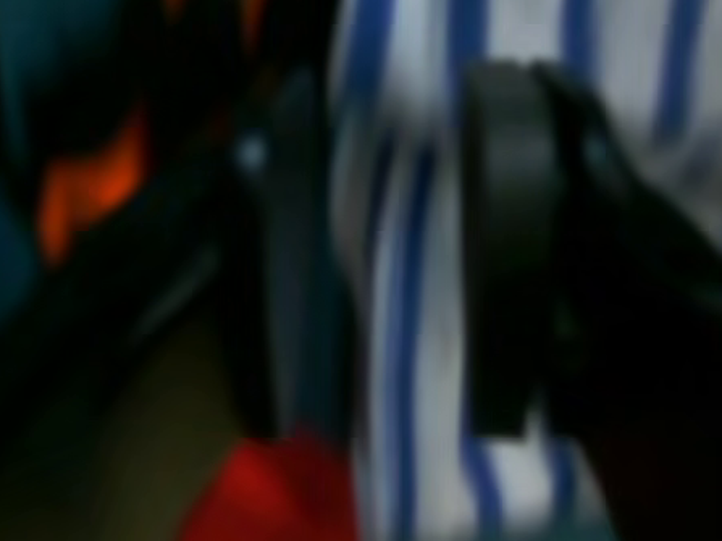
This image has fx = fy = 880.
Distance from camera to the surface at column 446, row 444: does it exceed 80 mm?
Yes
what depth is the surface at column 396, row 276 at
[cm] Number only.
14.6
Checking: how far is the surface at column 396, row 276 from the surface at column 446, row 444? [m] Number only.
0.039
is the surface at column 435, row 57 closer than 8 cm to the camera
No
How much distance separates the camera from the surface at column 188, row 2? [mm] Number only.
155
